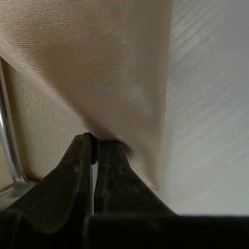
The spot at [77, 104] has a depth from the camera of 14.5 cm.
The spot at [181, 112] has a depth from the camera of 16.4 cm.
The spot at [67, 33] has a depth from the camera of 13.2 cm.
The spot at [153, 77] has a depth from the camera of 14.6 cm.
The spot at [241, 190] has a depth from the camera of 19.1 cm.
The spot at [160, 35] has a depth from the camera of 13.9 cm.
